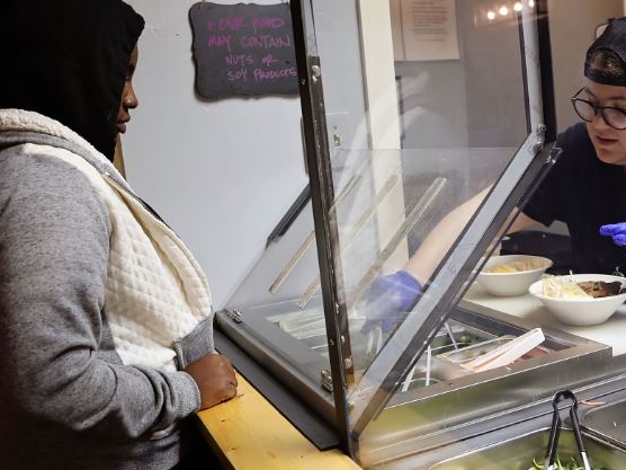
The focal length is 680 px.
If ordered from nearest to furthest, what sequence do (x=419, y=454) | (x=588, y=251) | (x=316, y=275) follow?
(x=419, y=454), (x=316, y=275), (x=588, y=251)

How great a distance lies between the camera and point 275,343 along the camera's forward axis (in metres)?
1.55

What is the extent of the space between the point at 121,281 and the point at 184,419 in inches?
12.5

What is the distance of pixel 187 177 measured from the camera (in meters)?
2.07

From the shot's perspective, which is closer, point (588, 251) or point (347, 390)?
point (347, 390)

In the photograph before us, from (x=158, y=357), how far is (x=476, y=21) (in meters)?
0.82

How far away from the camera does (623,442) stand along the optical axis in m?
0.99

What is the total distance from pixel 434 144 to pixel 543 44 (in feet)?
0.84

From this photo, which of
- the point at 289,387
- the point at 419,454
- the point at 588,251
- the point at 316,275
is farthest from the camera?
the point at 588,251

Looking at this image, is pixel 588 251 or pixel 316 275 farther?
pixel 588 251

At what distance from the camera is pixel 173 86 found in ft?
6.67

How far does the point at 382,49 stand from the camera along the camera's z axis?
1287 millimetres

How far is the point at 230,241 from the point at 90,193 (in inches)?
43.4

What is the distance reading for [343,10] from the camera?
1.07 metres

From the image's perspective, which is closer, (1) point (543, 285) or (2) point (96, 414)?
(2) point (96, 414)

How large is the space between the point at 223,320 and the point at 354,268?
0.89 meters

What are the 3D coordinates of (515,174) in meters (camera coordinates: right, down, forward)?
(0.34, -0.10, 1.13)

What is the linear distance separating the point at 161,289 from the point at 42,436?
0.31 metres

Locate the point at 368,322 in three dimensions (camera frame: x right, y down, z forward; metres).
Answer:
(0.09, 0.14, 1.09)

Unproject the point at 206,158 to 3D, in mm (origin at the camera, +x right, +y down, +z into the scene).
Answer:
(-324, -233, 2085)

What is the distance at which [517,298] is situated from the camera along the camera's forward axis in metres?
1.74

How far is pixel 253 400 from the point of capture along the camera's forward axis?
4.40 ft

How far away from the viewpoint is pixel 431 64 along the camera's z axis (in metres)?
1.26
